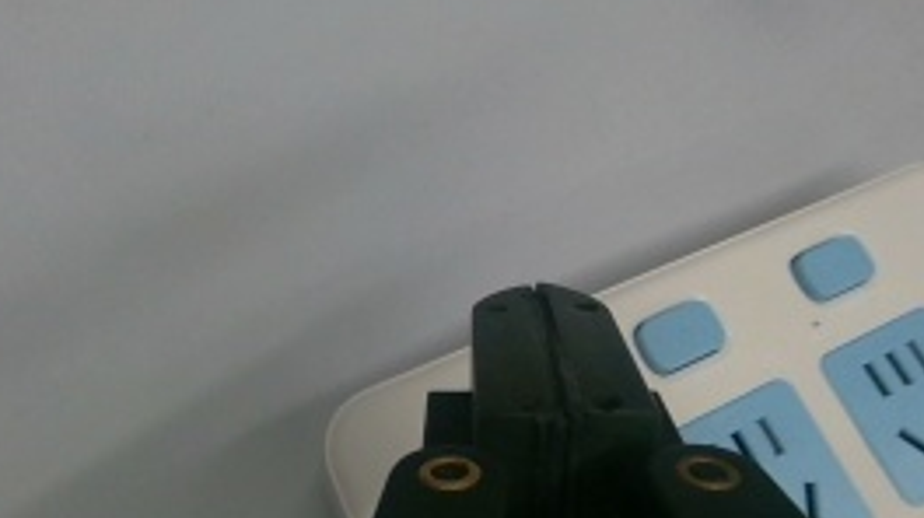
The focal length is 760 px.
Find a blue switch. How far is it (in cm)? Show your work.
Location: (834, 264)
Edges: (820, 243), (845, 293)
Span in the image = √((845 − 820)² + (293 − 243)²) = 56 px
Actual span ≈ 1.2 cm
Distance from the camera = focal length × actual span / span in the image = 760 × 1.2 / 56 = 16.3 cm
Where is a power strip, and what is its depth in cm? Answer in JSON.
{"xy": [859, 348], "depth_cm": 15.9}
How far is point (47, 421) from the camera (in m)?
0.16
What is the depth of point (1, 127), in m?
0.18
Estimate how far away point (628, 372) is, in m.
0.09
